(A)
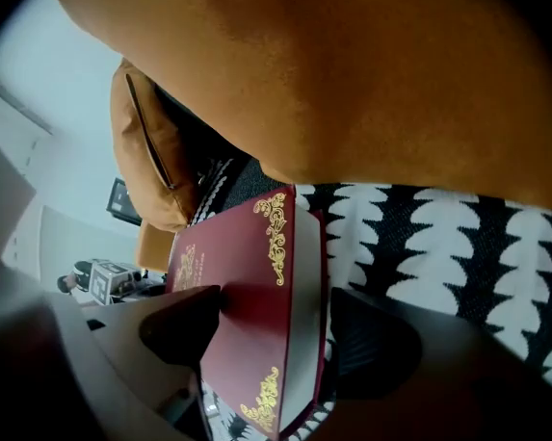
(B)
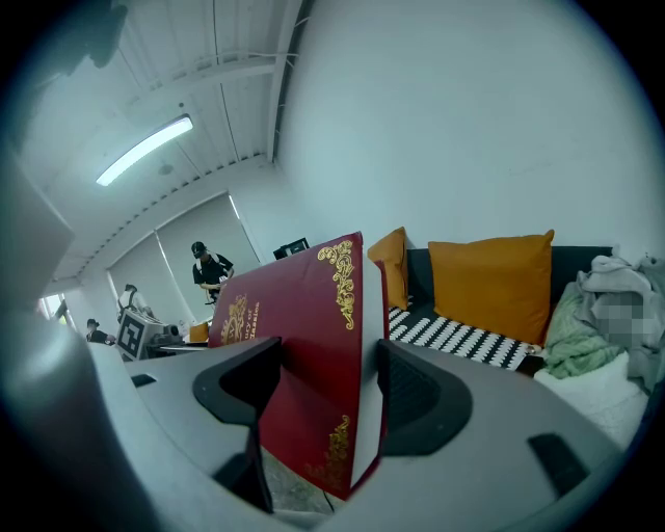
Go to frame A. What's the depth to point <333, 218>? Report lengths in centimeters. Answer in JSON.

{"value_cm": 12.1}

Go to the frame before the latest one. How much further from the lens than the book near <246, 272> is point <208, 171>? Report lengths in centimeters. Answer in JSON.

{"value_cm": 39.2}

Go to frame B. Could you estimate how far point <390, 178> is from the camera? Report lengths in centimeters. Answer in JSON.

{"value_cm": 88.1}

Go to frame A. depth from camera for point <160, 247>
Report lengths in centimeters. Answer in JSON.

{"value_cm": 59.0}

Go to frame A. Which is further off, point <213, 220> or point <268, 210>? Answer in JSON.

{"value": "point <213, 220>"}

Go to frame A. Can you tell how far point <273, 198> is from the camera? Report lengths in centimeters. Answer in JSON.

{"value_cm": 9.4}

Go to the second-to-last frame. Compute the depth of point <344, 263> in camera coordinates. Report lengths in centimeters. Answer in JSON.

{"value_cm": 10.2}

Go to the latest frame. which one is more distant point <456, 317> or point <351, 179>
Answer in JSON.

{"value": "point <351, 179>"}

